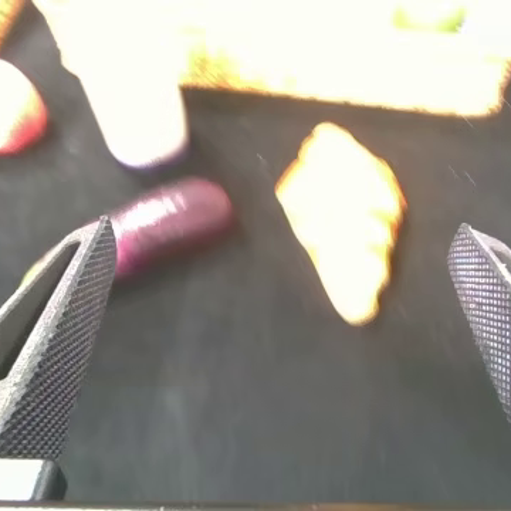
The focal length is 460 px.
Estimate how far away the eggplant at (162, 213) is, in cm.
32.4
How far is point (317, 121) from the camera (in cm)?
39.5
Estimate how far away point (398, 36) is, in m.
0.339
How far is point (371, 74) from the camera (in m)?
0.372
